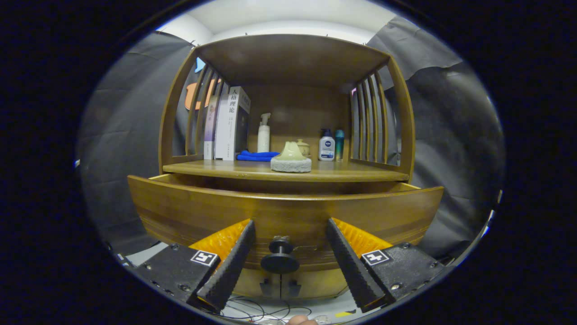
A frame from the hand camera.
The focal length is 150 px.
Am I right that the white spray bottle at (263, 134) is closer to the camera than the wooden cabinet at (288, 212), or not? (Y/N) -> N.
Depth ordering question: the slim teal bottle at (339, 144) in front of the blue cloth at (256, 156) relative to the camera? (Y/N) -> N.
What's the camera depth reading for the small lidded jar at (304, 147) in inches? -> Roughly 19.0 in.
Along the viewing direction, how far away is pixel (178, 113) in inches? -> Roughly 32.8 in.
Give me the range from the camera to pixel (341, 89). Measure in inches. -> Roughly 20.4 in.
